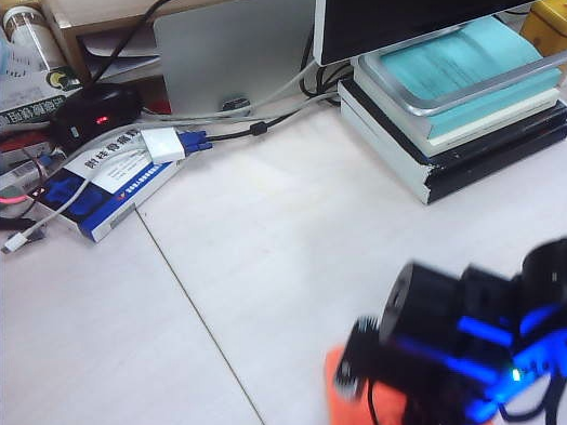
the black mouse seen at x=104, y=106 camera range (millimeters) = 600
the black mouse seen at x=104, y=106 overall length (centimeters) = 11.1
